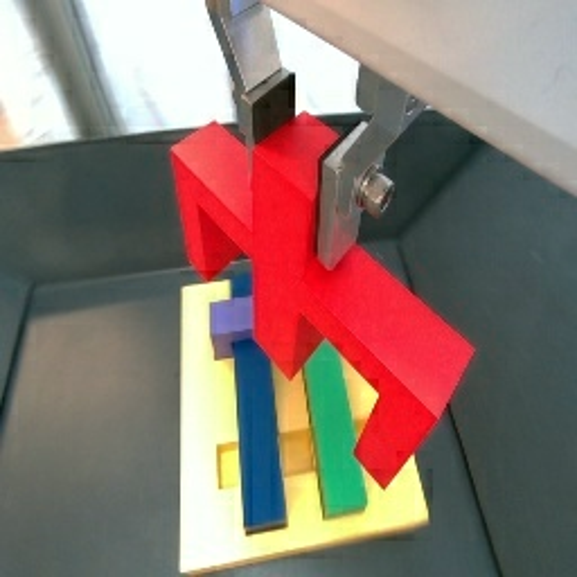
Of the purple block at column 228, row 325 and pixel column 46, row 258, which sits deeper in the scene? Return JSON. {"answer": "pixel column 46, row 258"}
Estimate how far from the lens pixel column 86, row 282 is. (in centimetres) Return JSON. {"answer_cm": 49.5}
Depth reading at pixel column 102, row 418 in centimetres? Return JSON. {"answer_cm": 41.4}
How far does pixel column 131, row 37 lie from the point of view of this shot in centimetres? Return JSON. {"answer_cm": 46.5}
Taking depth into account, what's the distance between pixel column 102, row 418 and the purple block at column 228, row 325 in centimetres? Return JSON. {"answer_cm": 18.9}
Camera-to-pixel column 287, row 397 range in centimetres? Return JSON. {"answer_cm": 37.2}
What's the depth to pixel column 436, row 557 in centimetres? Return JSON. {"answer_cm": 35.7}
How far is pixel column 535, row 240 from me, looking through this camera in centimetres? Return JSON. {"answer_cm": 38.4}
